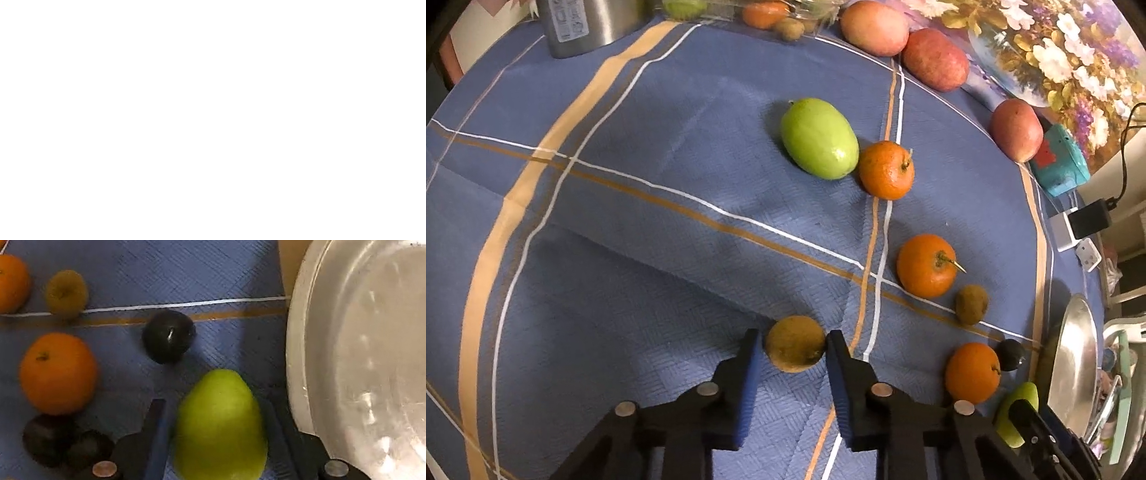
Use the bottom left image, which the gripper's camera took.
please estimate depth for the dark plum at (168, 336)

14.2 cm.

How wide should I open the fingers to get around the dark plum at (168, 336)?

2.3 cm.

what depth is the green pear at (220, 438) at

11.0 cm.

